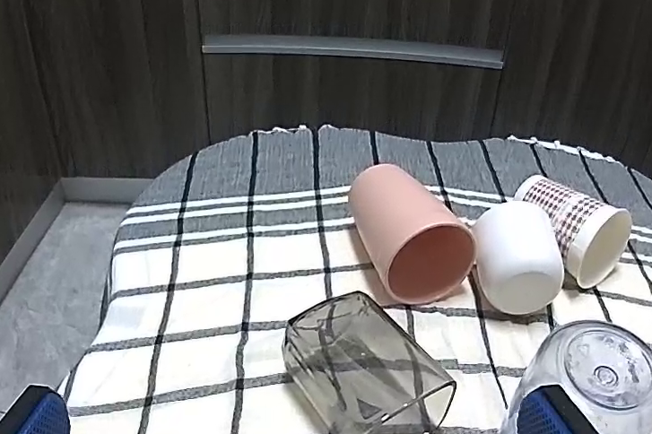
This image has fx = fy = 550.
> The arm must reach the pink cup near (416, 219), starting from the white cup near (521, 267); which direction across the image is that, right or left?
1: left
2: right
1
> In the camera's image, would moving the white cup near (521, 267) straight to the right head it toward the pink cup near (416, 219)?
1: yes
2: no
2
